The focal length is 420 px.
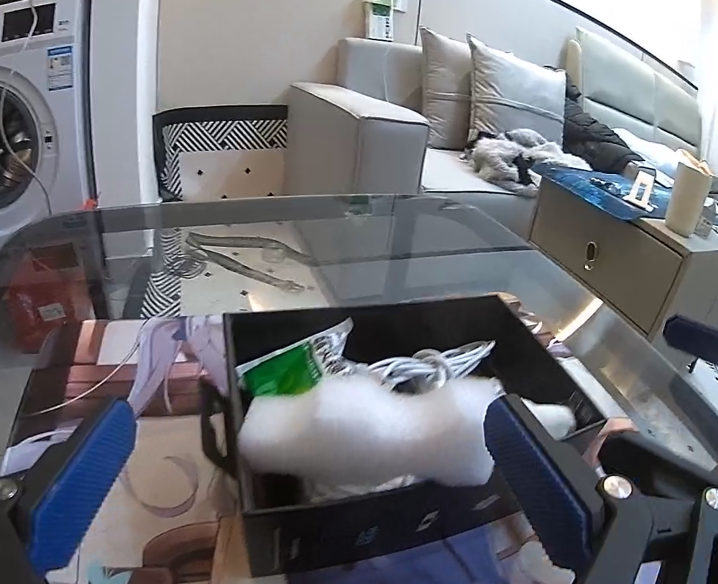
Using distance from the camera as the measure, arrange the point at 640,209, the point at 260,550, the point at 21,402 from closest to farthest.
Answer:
1. the point at 260,550
2. the point at 21,402
3. the point at 640,209

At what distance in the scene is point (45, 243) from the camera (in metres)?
0.393

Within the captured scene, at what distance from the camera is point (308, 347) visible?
206mm

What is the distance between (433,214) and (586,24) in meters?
2.045

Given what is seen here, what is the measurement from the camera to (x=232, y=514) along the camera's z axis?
18.8 cm

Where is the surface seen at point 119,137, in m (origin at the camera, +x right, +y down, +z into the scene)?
(-0.605, -0.395, 0.886)

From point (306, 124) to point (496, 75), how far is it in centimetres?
68.8

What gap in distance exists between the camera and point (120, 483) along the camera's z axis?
185 millimetres

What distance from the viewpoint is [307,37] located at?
1363 mm

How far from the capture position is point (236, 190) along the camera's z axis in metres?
1.588

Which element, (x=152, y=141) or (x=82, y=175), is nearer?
(x=82, y=175)

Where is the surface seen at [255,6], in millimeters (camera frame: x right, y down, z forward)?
(-352, -1044, 1233)

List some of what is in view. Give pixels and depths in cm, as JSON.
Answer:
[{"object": "green packet", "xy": [282, 367], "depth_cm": 20.7}]

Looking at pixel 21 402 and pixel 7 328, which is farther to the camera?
pixel 7 328

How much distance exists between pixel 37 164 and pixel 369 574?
1.127 m

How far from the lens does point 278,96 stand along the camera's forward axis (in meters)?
1.456

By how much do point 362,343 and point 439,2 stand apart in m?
1.750

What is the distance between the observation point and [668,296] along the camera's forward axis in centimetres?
62.0
